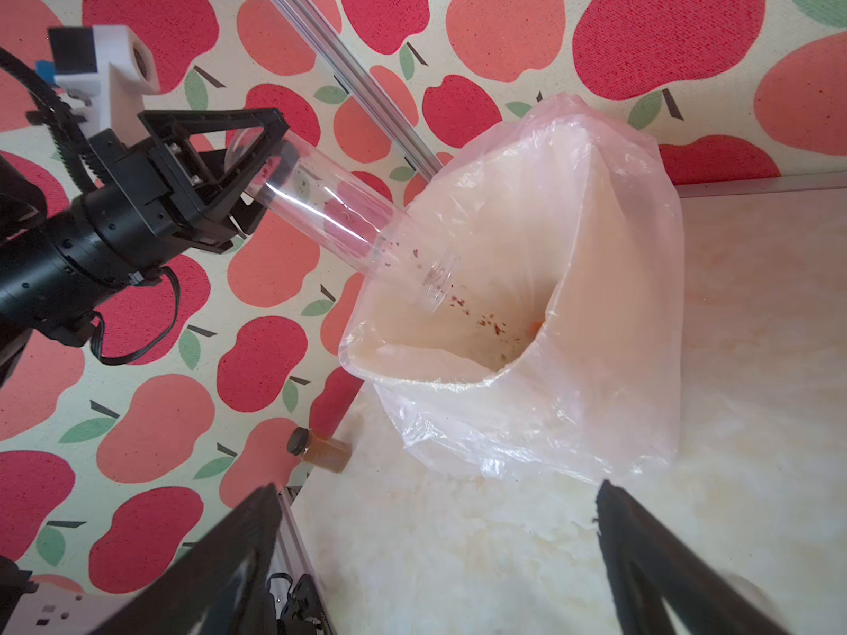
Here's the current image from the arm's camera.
[request] What is the lateral distance, with direction, from the gripper tips to the lined bin seen at (419, 375)? (Unit: millimeters) Roughly is fine.
[reply] Left 12 millimetres.
